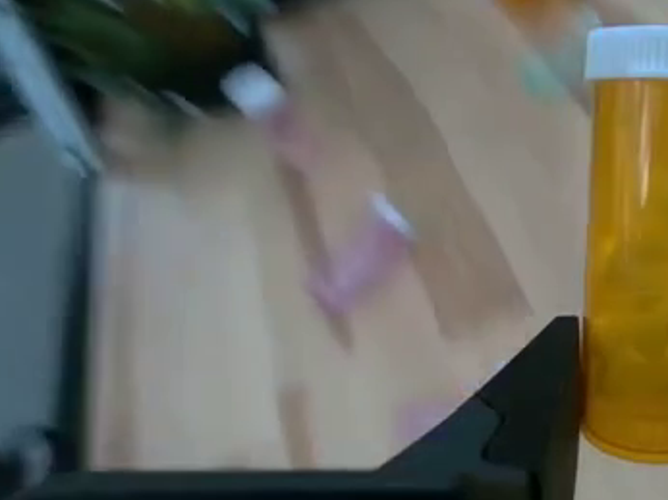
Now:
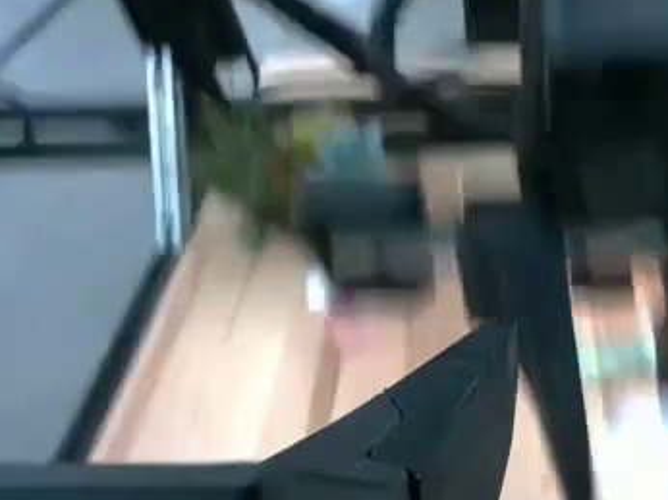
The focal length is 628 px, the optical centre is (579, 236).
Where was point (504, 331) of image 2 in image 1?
on the gripper
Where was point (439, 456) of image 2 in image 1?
on the gripper
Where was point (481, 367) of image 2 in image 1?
on the gripper
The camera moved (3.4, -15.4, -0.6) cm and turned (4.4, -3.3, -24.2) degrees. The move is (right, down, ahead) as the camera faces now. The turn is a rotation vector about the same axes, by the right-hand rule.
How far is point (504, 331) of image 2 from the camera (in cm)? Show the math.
In image 1: it moves with the camera, so can't triangulate
Estimated depth ≈ 9.7 cm
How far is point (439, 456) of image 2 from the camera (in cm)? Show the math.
In image 1: it moves with the camera, so can't triangulate
Estimated depth ≈ 6.7 cm
